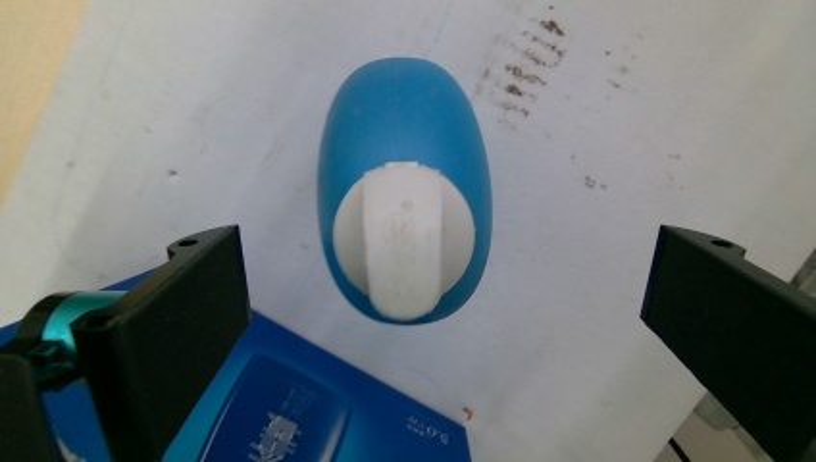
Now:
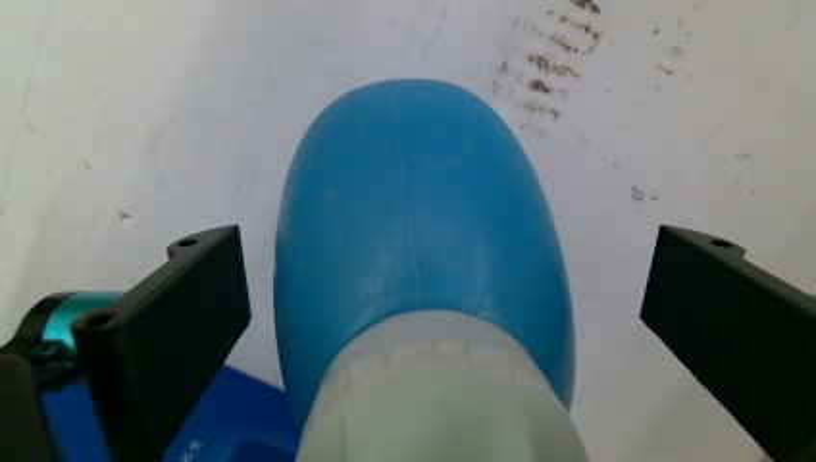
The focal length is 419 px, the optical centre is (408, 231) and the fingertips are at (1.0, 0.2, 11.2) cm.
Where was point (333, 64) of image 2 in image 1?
[352, 61]
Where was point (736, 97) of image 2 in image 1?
[669, 109]
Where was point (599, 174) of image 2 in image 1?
[559, 163]
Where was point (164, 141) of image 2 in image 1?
[211, 114]
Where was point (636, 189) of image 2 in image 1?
[588, 178]
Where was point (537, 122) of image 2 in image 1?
[511, 118]
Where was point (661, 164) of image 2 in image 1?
[609, 159]
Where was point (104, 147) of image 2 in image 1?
[163, 116]
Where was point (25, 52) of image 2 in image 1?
[110, 37]
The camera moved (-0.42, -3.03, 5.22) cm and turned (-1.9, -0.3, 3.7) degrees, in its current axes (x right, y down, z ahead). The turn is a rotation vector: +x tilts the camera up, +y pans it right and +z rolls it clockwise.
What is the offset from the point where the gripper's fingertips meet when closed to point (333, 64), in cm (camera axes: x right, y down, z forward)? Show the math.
Same point in image 1: (352, 61)
Lens distortion: small, but there's too little parallax to triangulate reliably
Depth: about 21.3 cm
Right of the camera = (x - centre x) * depth / focal length = (333 - 408) * 21.3 / 419 = -3.8 cm
Down from the camera = (y - centre y) * depth / focal length = (64 - 231) * 21.3 / 419 = -8.5 cm
From the fingertips = (right, down, depth) - fingertips = (-3.8, -8.5, 21.3) - (1.0, 0.2, 11.2) = (-4.8, -8.7, 10.1) cm
If I closed now, would that point be between the fingertips? no
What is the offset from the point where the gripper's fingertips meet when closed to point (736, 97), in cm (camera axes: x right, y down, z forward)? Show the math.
Same point in image 1: (669, 109)
Lens distortion: small
Without the rotation = (669, 109) rotated by (1.9, 0.3, -3.7) degrees = (666, 76)
Shift in x = 666 - 736 = -70 px
Pixels from centre = 666 - 408 = 258 px
Depth = (focal length * move right - pixels from centre * move ahead) / shift = (419 * (-0.42) - 258 * 5.22) / (-70) = (-175.98 - 1346.76) / (-70) = -1522.74 / (-70) = 21.8 cm
Right of the camera: about 17.2 cm
Down from the camera: about -7.1 cm
From the fingertips = (right, down, depth) - fingertips = (17.2, -7.1, 21.8) - (1.0, 0.2, 11.2) = (16.2, -7.3, 10.6) cm
If I closed now, would that point be between the fingertips? no
